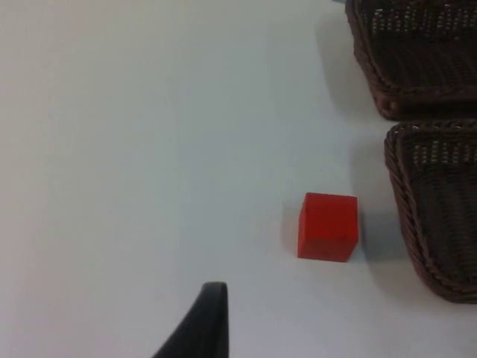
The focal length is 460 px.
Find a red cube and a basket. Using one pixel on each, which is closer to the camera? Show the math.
Red cube: pixel (329, 234), depth ~ 41.4 cm
Basket: pixel (431, 156), depth ~ 49.1 cm
Compare the depths: 41.4 < 49.1
Closer to the camera: red cube
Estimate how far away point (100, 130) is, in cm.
53.7
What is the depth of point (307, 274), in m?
0.44
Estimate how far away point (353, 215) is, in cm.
42.5
